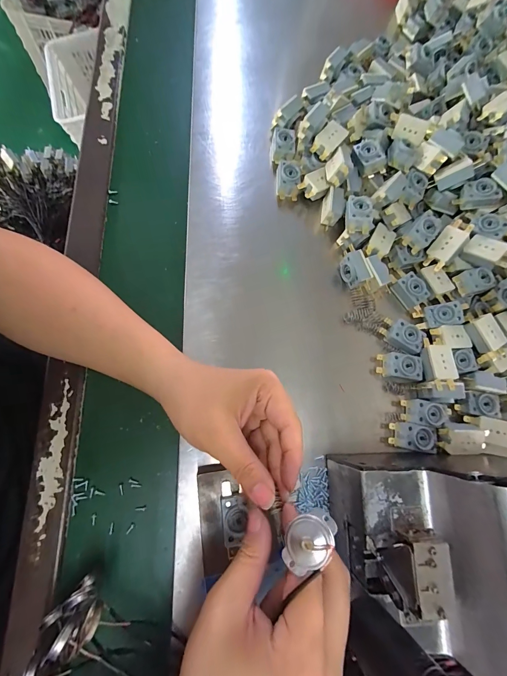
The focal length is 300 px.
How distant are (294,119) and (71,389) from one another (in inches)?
16.70

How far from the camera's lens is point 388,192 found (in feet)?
1.141

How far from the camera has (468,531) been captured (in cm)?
20.5

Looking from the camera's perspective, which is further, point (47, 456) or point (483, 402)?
point (483, 402)

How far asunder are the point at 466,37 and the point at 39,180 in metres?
0.952

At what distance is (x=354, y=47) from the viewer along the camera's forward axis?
443 mm

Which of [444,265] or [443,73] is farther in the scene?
[443,73]

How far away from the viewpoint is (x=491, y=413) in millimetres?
328

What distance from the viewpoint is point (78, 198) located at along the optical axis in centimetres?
43.4

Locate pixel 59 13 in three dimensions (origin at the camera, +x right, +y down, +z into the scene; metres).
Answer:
(-0.661, -1.103, 1.033)

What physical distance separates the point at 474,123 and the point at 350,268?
0.258 meters

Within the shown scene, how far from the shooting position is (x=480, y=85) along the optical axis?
39.3 centimetres

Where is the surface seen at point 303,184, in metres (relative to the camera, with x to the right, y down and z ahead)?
(0.061, -0.188, 0.371)

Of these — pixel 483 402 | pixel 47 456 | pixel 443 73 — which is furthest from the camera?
pixel 443 73

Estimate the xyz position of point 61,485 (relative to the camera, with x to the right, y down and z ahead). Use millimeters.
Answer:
(-185, 142, 290)

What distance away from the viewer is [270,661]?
0.147 m

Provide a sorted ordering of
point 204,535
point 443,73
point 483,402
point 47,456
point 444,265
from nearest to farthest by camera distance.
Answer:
point 204,535 → point 47,456 → point 483,402 → point 444,265 → point 443,73

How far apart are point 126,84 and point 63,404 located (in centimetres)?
44.9

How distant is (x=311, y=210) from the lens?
0.397 meters

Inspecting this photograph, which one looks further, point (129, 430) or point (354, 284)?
point (354, 284)

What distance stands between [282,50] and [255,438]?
2.435ft

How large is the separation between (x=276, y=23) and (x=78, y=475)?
0.765m
